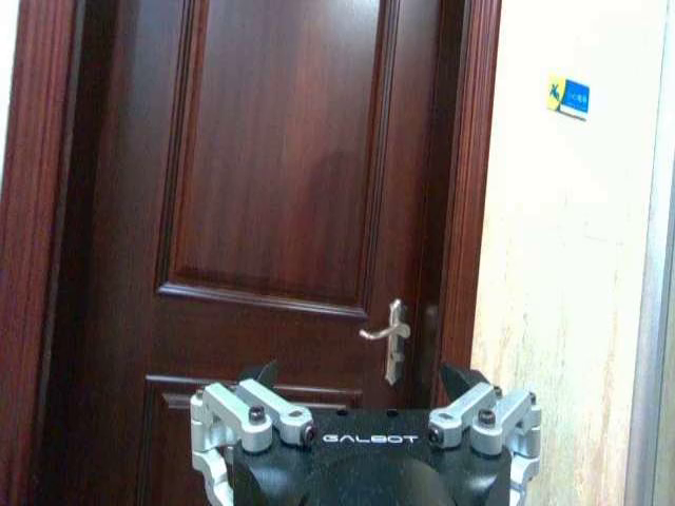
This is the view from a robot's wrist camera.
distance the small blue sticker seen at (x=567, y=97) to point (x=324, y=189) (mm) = 603
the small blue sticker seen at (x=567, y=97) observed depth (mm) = 815
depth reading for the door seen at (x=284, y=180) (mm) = 748
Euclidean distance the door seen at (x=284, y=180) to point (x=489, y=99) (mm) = 459
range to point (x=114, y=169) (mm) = 658
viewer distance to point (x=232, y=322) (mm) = 718
